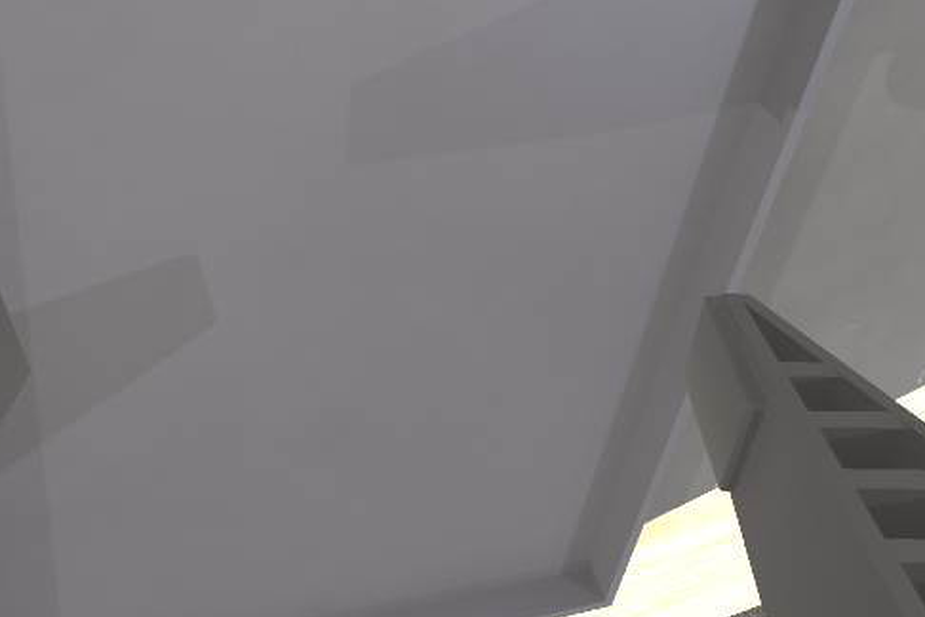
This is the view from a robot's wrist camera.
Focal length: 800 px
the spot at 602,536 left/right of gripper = right
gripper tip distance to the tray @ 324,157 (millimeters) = 45
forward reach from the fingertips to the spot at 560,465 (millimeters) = 55
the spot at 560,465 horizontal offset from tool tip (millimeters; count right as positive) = 42
